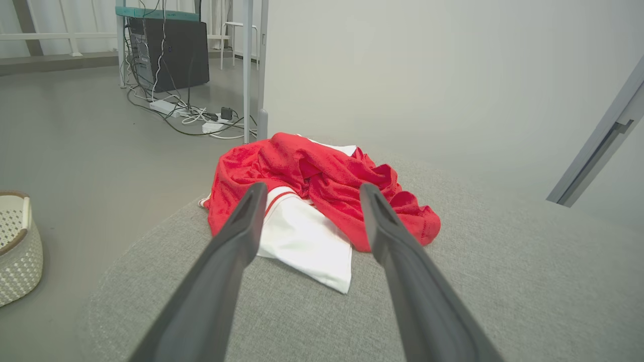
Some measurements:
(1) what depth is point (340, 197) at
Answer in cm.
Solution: 27cm
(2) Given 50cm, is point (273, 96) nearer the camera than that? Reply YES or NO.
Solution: NO
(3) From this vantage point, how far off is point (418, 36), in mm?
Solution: 656mm
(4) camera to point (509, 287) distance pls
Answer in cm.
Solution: 23cm
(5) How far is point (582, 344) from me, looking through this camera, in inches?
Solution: 8in
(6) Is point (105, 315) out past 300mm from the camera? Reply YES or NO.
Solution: NO
